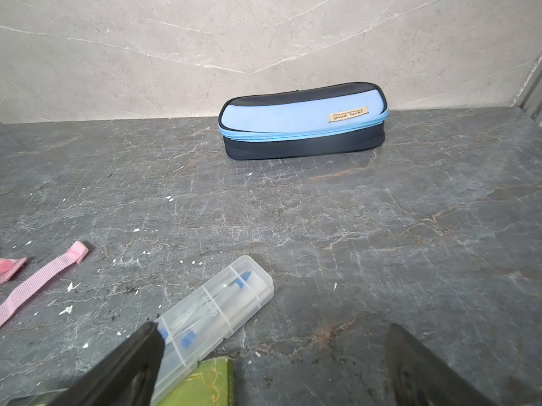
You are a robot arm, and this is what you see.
Tell me whether the pink strap near (27, 288) is left or right of the end effector. Answer in JSON.
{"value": "left"}

Given the gripper's current pointing direction, how far ahead of the fingertips is the pink strap near (27, 288)? I need it in centimeters. Answer in JSON.
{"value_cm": 11.0}

